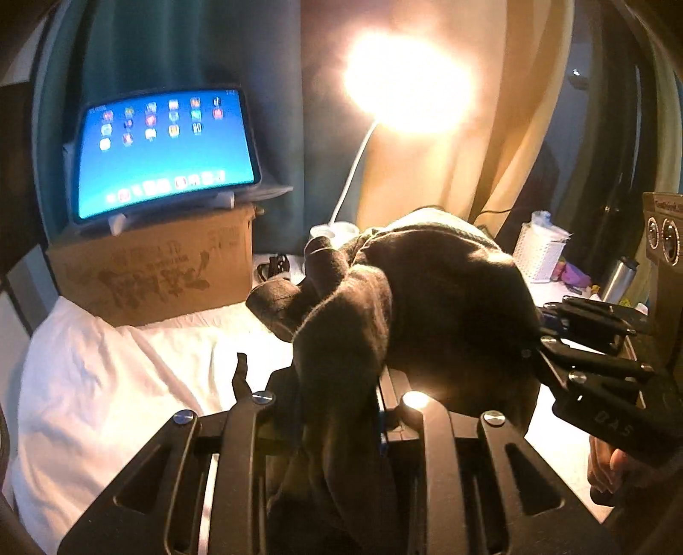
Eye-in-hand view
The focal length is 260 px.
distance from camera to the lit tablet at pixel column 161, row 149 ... 228 millimeters
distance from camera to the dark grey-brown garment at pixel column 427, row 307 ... 122 millimeters
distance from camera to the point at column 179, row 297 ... 283 millimeters
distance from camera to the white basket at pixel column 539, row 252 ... 472 millimeters
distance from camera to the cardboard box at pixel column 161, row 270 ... 252 millimeters
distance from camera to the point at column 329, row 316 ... 88 millimeters
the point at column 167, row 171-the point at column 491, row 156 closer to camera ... The point at column 167, row 171
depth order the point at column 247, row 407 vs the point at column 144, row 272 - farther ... The point at column 144, row 272
